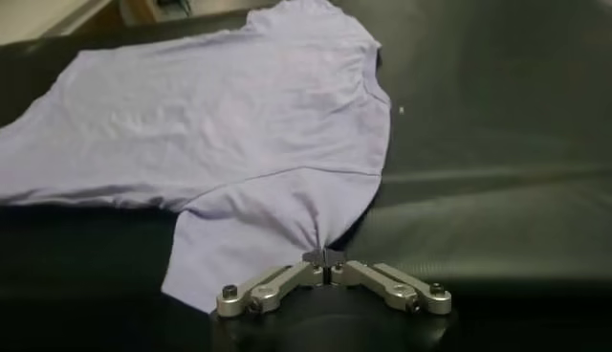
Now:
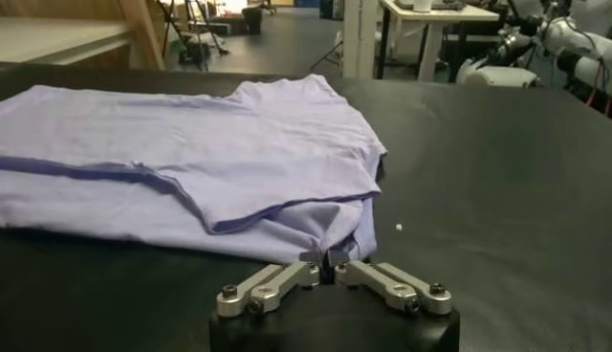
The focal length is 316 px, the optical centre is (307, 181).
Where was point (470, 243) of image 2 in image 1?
[454, 112]
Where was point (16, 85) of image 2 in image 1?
[56, 60]
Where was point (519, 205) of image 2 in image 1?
[493, 78]
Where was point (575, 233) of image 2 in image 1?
[532, 92]
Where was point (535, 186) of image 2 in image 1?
[508, 61]
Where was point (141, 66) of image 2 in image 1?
[135, 19]
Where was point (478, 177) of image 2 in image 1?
[462, 63]
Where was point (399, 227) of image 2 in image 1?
[402, 111]
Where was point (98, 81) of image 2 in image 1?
[121, 42]
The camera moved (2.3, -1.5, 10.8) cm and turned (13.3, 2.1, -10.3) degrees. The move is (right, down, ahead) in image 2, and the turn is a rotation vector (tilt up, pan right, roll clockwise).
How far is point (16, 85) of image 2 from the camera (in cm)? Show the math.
Same point in image 1: (56, 60)
Lens distortion: small
Corrected for the turn = (56, 60) rotated by (-13.3, -2.1, 10.3) degrees = (75, 95)
Parallax in x = 75 - 16 = 59 px
Pixels from centre = 75 - 307 = -232 px
Depth = (focal length * move right - pixels from centre * move ahead) / parallax = (316 * 2.3 - (-232) * 10.8) / 59 = (726.8 - (-2505.6)) / 59 = 3232.4 / 59 = 54.8 cm
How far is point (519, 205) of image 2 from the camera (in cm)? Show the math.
Same point in image 1: (493, 78)
Lens distortion: small
Corrected for the turn = (493, 78) rotated by (-13.3, -2.1, 10.3) degrees = (480, 187)
Parallax in x = 480 - 519 = -39 px
Pixels from centre = 480 - 307 = 173 px
Depth = (focal length * move right - pixels from centre * move ahead) / parallax = (316 * 2.3 - 173 * 10.8) / (-39) = (726.8 - 1868.4) / (-39) = -1141.6 / (-39) = 29.3 cm
